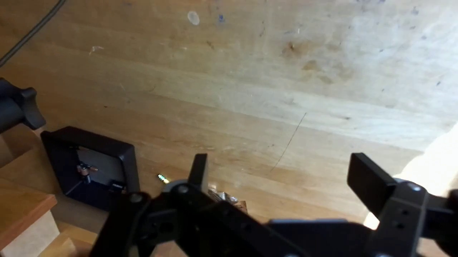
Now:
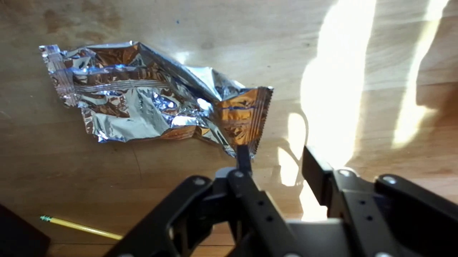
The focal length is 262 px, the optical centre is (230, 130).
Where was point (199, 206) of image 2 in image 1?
on the gripper
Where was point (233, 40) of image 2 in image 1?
[407, 109]
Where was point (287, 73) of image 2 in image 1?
[426, 137]
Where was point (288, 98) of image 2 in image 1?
[417, 151]
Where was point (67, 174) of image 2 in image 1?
[218, 150]
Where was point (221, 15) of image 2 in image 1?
[410, 95]
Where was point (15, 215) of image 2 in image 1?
[137, 167]
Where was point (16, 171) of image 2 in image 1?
[180, 136]
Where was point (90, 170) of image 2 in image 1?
[238, 153]
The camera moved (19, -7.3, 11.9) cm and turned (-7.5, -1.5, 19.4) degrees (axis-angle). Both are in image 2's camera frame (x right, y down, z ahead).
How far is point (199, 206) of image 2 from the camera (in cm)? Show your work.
Match in image 1: it moves with the camera, so can't triangulate
Depth by eye ≈ 11.0 cm
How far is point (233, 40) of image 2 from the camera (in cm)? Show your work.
Match in image 1: (407, 109)
Lens distortion: small
With the camera's turn undone = (407, 109) rotated by (7.5, 1.5, -19.4) degrees = (399, 11)
Parallax in x = 399 - 233 = 166 px
Pixels from centre = 399 - 230 = 169 px
Depth = (focal length · move right - pixels from centre · move ahead) / parallax = (262 · 19 - 169 · 11.9) / 166 = (4978 - 2011.1) / 166 = 2966.9 / 166 = 17.9 cm
